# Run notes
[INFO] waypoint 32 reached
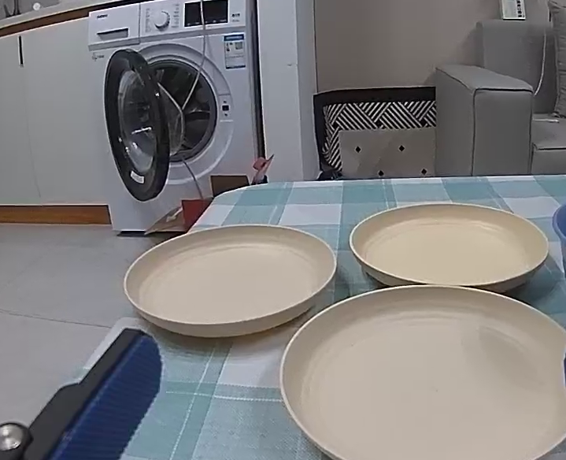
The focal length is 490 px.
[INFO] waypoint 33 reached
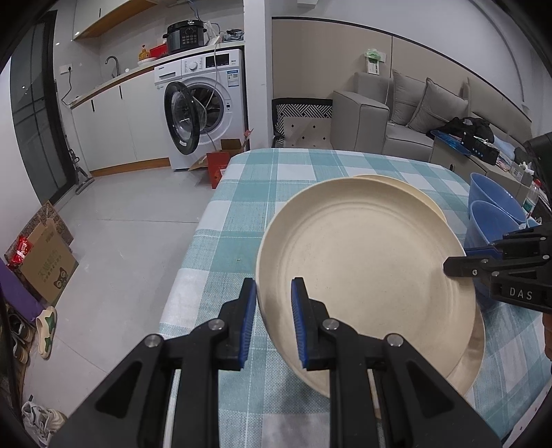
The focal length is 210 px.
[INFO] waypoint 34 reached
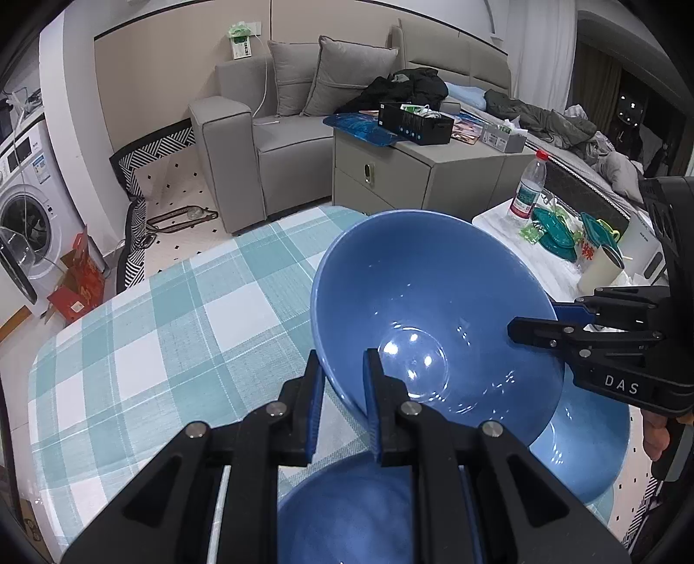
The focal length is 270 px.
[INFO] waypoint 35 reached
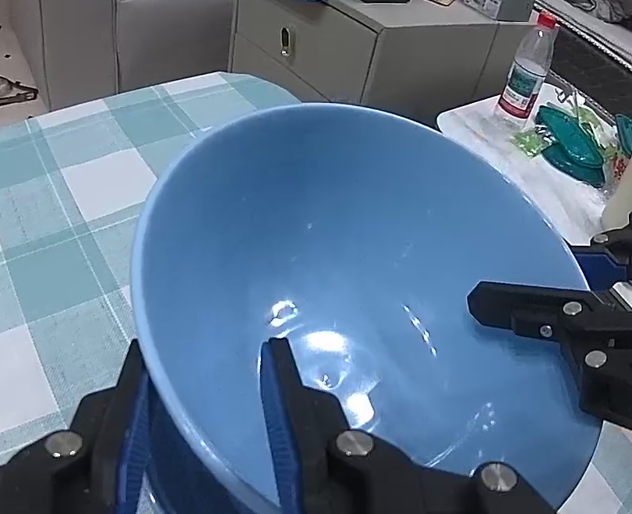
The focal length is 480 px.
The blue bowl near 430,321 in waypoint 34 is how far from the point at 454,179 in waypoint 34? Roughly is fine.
Roughly 0.5 m.

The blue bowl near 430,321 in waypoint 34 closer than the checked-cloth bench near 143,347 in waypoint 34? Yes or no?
Yes.

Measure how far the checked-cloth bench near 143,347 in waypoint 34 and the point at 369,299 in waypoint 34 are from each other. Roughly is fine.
Roughly 0.3 m.

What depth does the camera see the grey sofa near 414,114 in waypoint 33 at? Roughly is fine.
Roughly 1.2 m.

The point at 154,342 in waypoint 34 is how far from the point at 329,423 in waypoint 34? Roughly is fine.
Roughly 0.2 m.

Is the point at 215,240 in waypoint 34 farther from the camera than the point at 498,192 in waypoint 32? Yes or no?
Yes.

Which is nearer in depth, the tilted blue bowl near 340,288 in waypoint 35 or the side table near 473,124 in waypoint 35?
The tilted blue bowl.

